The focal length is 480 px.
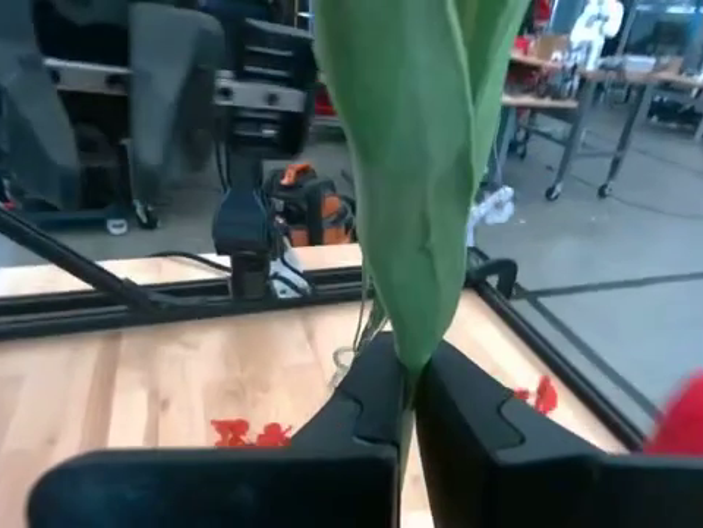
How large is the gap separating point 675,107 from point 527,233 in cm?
382.2

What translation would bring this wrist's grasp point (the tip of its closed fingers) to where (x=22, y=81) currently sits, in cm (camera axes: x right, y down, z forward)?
(-10.3, -6.9, 2.1)

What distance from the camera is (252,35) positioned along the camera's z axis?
0.634ft

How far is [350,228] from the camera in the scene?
6.468 ft

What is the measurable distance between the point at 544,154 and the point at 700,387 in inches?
194.25

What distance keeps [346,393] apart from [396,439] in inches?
0.55

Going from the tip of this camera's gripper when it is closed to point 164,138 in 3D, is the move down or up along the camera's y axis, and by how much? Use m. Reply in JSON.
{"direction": "up", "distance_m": 0.055}

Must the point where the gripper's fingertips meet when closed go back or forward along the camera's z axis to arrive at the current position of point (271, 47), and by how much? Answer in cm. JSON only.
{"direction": "forward", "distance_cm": 9.1}

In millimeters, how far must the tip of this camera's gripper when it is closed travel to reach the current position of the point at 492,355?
580

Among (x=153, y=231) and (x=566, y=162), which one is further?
(x=566, y=162)

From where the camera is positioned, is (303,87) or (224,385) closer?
(303,87)

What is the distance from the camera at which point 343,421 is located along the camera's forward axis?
0.064 metres

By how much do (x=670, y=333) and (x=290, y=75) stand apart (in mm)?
2660

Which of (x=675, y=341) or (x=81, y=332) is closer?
(x=81, y=332)

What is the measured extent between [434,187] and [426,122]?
0.010m

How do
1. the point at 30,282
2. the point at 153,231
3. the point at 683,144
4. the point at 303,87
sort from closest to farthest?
the point at 303,87 < the point at 30,282 < the point at 153,231 < the point at 683,144

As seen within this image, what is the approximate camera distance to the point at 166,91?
0.150m

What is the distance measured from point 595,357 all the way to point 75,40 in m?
2.298

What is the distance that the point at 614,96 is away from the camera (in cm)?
472.7

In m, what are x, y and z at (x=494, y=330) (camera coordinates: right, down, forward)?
(0.213, 0.100, 0.702)

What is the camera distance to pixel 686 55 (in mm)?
4778

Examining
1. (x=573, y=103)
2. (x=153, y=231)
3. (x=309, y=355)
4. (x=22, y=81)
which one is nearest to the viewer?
(x=22, y=81)

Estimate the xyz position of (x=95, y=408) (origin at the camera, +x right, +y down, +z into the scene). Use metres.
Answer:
(-0.275, 0.156, 0.515)

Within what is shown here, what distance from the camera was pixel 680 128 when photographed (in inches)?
218.93

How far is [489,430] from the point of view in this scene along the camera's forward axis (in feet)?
0.204

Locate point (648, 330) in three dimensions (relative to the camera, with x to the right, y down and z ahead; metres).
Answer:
(1.473, 0.331, 2.301)

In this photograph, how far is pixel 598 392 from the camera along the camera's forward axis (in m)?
0.580
